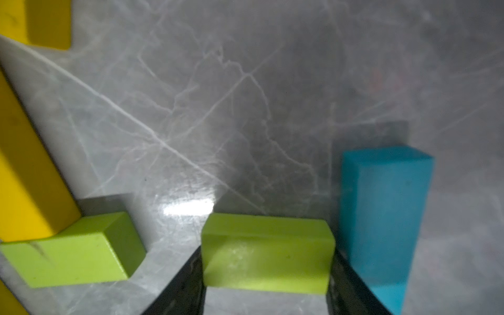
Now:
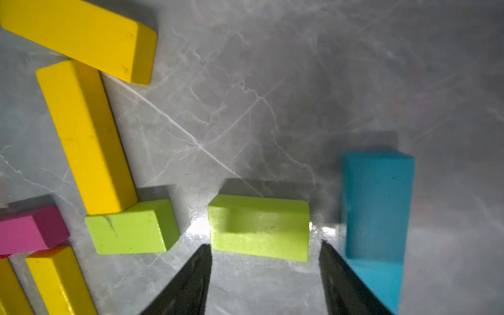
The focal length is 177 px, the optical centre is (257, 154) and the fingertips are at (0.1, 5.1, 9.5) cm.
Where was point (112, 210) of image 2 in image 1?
[40, 235]
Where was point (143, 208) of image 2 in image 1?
[88, 229]
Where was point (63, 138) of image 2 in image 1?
out of view
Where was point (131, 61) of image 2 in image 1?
[22, 5]
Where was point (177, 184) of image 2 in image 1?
[134, 192]
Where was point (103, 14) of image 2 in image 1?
out of view
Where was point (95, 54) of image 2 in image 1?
out of view
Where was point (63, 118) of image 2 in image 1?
out of view
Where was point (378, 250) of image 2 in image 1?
[383, 266]
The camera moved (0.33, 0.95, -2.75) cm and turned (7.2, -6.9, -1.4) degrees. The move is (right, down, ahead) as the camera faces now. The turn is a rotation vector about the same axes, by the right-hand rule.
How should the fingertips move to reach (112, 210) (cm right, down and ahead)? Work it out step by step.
Match in image 1: (40, 235)
Lens distortion: small
Corrected for the turn = (40, 235) rotated by (-7.2, 6.9, 1.4) degrees = (74, 246)
Parallax in x = 74 - 112 = -38 px
Pixels from centre = 74 - 257 = -183 px
Depth = (focal length · move right - pixels from centre · move ahead) / parallax = (177 · 0.33 - (-183) · (-2.75)) / (-38) = (58.41 - 503.25) / (-38) = -444.84 / (-38) = 11.7 cm
Right of the camera ≈ -9.6 cm
Down from the camera ≈ 3.5 cm
From the fingertips = (right, down, depth) - fingertips = (-9.6, 3.5, 11.7) - (0.1, 5.1, 9.5) = (-9.7, -1.6, 2.2) cm
Between the fingers? no
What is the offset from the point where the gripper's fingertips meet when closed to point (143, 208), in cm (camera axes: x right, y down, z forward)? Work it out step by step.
Match in image 1: (88, 229)
Lens distortion: small
Corrected for the turn = (88, 229) rotated by (-7.2, 6.9, 1.4) degrees = (115, 244)
Parallax in y = 244 - 208 = 36 px
Pixels from centre = 244 - 154 = 90 px
Depth = (focal length · move down - pixels from centre · move ahead) / parallax = (177 · 0.95 - 90 · (-2.75)) / 36 = (168.15 - (-247.5)) / 36 = 415.65 / 36 = 11.5 cm
Right of the camera ≈ -7.4 cm
Down from the camera ≈ 3.3 cm
From the fingertips = (right, down, depth) - fingertips = (-7.4, 3.3, 11.5) - (0.1, 5.1, 9.5) = (-7.5, -1.8, 2.0) cm
Between the fingers? no
